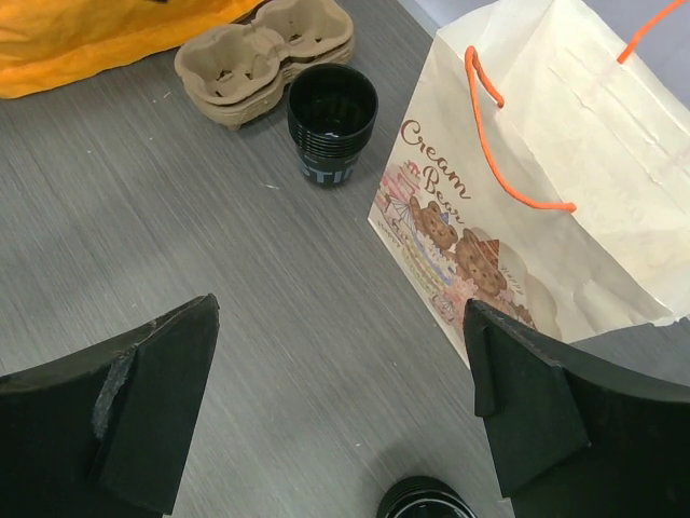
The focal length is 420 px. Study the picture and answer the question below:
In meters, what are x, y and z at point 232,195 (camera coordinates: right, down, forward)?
(-0.137, -0.075, 0.506)

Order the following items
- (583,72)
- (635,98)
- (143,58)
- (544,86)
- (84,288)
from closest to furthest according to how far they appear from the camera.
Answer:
(635,98) < (583,72) < (544,86) < (84,288) < (143,58)

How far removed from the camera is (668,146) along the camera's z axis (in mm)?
284

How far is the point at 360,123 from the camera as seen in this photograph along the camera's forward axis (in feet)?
1.517

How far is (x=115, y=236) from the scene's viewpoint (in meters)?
0.477

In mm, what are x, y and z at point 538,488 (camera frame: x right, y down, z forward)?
(42, 50, 91)

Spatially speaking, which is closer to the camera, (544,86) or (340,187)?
(544,86)

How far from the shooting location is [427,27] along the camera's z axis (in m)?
0.628

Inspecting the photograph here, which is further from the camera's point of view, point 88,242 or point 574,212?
point 88,242

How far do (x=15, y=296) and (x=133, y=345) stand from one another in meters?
0.465

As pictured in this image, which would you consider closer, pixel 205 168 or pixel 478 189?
pixel 478 189

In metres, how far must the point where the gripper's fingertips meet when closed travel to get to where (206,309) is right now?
0.045

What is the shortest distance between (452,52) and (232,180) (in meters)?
0.329

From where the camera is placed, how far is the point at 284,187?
0.517m

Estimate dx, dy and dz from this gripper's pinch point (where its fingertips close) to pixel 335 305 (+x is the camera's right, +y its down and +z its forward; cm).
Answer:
(-0.9, 3.5, 32.6)

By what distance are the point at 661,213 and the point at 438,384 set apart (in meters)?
0.263

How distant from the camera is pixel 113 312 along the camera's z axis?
0.450 metres

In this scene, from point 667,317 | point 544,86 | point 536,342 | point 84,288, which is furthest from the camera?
point 84,288

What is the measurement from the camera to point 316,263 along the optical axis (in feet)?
1.604

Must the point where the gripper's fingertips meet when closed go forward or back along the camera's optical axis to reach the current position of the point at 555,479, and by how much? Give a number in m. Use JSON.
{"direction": "back", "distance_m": 0.066}

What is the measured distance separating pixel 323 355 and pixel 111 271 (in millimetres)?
252

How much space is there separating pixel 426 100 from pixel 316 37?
0.320 m

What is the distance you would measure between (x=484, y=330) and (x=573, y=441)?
0.050 m

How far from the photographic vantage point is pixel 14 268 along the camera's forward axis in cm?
45.5

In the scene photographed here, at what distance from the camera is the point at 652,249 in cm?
32.8

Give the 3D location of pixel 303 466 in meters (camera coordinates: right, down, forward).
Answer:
(-0.043, 0.208, 0.420)

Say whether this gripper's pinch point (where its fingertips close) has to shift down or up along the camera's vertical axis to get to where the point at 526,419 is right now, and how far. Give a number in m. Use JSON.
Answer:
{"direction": "down", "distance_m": 0.019}
